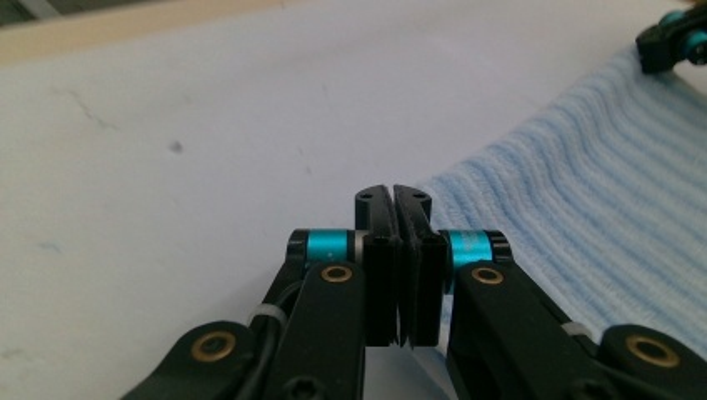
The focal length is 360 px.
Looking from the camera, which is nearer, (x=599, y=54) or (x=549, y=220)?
(x=549, y=220)

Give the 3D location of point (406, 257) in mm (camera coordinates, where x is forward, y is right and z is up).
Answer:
(80, 12, -13)

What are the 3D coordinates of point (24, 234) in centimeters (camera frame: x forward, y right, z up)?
(12.3, -11.3, -1.2)

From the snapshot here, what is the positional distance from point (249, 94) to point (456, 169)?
11.0cm

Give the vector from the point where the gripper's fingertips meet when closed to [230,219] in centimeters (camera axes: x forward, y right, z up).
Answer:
(2.6, -5.7, 0.0)

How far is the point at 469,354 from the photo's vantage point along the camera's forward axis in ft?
0.231

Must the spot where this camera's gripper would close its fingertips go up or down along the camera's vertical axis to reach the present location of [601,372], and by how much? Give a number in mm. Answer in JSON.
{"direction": "down", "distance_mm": 16}

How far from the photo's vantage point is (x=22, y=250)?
0.393ft

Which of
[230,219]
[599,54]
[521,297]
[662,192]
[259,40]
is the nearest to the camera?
[521,297]

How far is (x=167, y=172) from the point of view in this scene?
148mm

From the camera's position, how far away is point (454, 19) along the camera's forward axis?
0.903ft

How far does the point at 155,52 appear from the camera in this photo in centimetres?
19.6

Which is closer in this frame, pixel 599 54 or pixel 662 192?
pixel 662 192

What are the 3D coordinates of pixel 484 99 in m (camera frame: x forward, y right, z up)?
(0.215, 0.078, 0.060)

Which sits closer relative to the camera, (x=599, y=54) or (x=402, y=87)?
(x=402, y=87)

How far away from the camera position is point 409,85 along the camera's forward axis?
0.696 feet

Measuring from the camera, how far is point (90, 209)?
0.133 m

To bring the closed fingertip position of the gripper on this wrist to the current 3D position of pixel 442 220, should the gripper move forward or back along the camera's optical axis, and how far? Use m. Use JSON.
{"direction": "forward", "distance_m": 0.032}

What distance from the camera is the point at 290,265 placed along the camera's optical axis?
0.262ft

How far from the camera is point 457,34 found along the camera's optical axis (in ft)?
0.857

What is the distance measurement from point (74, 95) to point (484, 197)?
0.193 metres

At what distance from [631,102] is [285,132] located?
21.8cm

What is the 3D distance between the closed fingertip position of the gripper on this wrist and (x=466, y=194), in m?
0.059

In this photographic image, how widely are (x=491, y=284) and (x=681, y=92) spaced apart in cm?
27.2

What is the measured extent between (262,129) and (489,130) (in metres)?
0.120

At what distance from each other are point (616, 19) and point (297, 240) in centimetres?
39.1

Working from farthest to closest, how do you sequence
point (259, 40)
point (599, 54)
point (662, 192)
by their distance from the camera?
point (599, 54) → point (259, 40) → point (662, 192)
